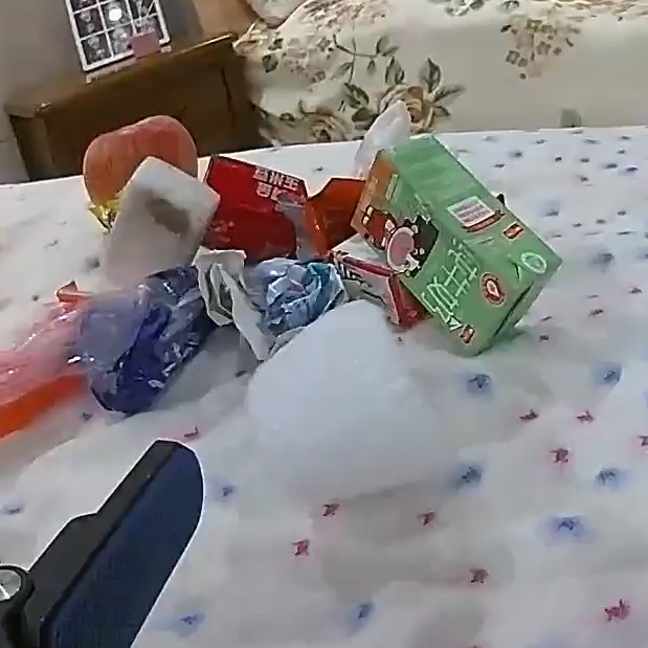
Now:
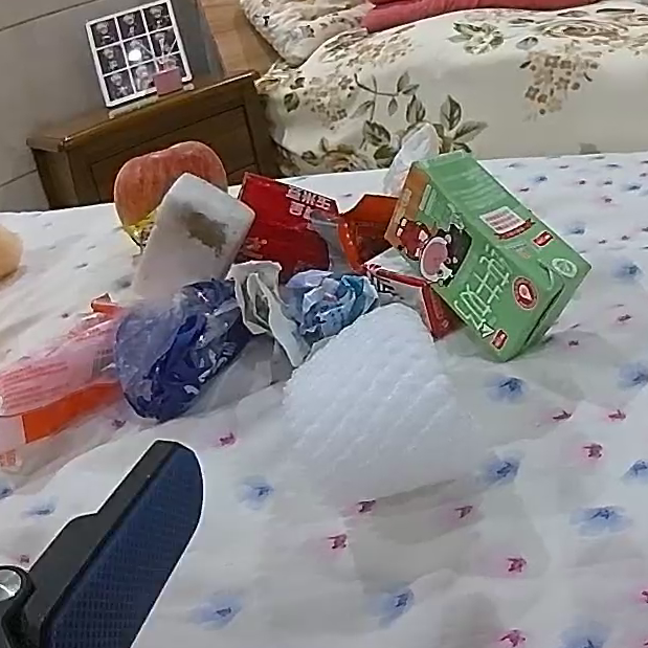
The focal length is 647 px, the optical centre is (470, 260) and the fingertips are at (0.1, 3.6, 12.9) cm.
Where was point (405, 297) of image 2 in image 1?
[372, 286]
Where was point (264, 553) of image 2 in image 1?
[229, 557]
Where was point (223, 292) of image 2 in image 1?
[188, 280]
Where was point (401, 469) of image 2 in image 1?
[365, 472]
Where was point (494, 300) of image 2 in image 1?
[462, 294]
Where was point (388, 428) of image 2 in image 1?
[351, 429]
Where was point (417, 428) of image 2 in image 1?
[381, 430]
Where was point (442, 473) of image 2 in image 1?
[406, 476]
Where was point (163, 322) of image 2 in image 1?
[127, 315]
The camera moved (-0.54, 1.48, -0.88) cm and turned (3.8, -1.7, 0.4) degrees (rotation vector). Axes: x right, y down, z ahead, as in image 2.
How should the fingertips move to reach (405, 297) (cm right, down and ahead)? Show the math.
Same point in image 1: (372, 286)
Lens distortion: small
Corrected for the turn = (372, 286) rotated by (-3.8, 1.7, -0.4) degrees = (391, 330)
Parallax in y = 330 - 297 = 33 px
Pixels from centre = 330 - 260 = 70 px
Depth = (focal length × move down - pixels from centre × move ahead) / parallax = (647 × 1.48 - 70 × (-0.88)) / 33 = (957.56 - (-61.6)) / 33 = 1019.16 / 33 = 30.9 cm
Right of the camera = (x - centre x) × depth / focal length = (405 - 470) × 30.9 / 647 = -3.1 cm
Down from the camera = (y - centre y) × depth / focal length = (297 - 260) × 30.9 / 647 = 1.8 cm
From the fingertips = (right, down, depth) - fingertips = (-3.1, 1.8, 30.9) - (0.1, 3.6, 12.9) = (-3.2, -1.8, 18.0) cm
If I closed now, would that point be between the fingertips? no
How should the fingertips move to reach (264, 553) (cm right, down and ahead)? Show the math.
Same point in image 1: (229, 557)
Lens distortion: too large to triangulate
Estimated depth ≈ 19.7 cm
Right of the camera ≈ -7.0 cm
Down from the camera ≈ 10.0 cm
From the fingertips = (right, down, depth) - fingertips = (-7.0, 10.0, 19.7) - (0.1, 3.6, 12.9) = (-7.1, 6.4, 6.8) cm
If I closed now, would that point be between the fingertips? no
